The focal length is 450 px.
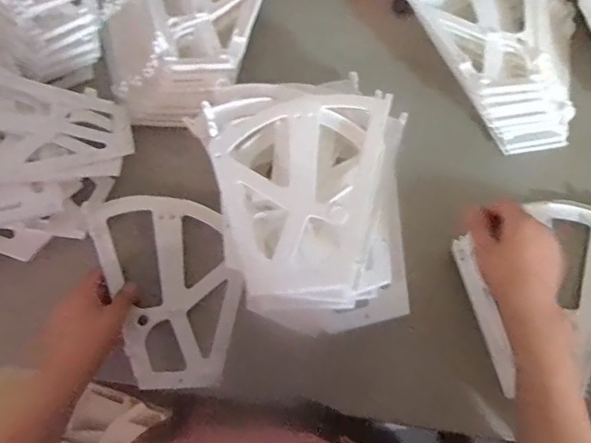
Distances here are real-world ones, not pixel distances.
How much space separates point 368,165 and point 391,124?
3.04 inches

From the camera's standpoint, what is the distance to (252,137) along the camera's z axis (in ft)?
1.79

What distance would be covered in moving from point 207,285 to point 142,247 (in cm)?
10.0

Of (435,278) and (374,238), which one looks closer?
(374,238)

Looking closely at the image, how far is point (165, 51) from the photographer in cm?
63.2

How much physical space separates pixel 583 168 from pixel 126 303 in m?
0.81

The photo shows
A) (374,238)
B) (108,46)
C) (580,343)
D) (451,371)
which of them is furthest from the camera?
(108,46)

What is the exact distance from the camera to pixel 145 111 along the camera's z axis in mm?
652

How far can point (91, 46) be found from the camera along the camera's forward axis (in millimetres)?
688

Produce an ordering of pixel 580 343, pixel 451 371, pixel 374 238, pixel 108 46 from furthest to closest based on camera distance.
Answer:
pixel 108 46
pixel 451 371
pixel 580 343
pixel 374 238

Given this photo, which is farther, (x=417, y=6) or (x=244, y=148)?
(x=417, y=6)

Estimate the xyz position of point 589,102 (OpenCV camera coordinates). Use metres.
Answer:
(0.536, -0.218, 0.818)

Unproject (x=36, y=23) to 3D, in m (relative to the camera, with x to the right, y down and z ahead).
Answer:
(-0.386, -0.296, 0.678)

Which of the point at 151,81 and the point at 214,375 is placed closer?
the point at 214,375

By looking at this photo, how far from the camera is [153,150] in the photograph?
67.8 cm

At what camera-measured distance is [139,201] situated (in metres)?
0.62

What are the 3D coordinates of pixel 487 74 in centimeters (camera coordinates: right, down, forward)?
(25.5, -19.5, 59.6)

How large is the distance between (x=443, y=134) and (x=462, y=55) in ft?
0.47

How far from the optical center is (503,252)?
42.9 cm

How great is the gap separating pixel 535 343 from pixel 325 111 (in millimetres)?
329

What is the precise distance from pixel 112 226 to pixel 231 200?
0.677 feet

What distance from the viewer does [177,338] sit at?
1.880 ft

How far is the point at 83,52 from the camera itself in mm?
684
